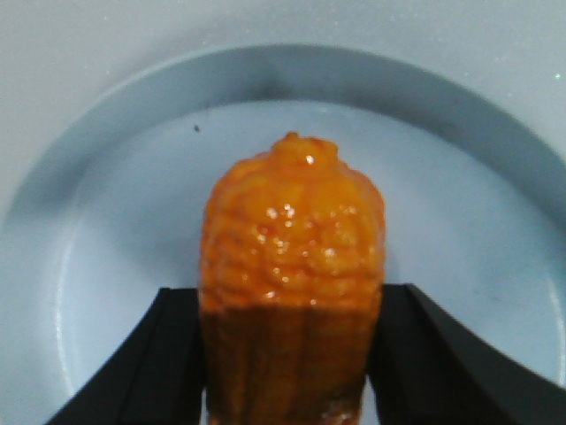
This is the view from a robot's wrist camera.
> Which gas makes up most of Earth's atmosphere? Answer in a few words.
Nitrogen
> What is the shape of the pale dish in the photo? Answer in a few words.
Round
> Which is nearer to us in this shot, the corn seen at 292,230 or the plate seen at 469,230? Tell me briefly.
Pretty sure it's the corn.
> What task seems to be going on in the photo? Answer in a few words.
Picking up or placing an object
> how far away is the point at 130,251 from the camera in this shot
[millimetres] Tell me briefly.
It's 136 mm away.
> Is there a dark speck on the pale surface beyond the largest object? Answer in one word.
Yes
